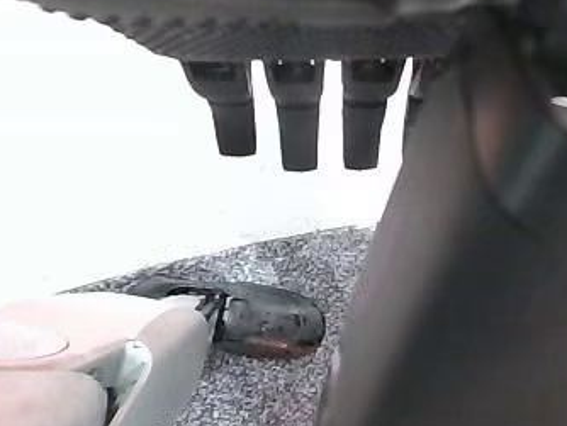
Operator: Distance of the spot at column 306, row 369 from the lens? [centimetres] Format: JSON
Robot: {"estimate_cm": 53.8}
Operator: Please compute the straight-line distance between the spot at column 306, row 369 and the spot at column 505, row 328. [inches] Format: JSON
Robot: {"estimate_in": 19.5}
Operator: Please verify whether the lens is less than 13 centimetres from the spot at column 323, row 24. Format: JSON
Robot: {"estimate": true}
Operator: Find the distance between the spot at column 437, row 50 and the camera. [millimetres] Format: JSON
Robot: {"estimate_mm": 72}
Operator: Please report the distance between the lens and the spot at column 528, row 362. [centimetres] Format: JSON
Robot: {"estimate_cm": 6.8}
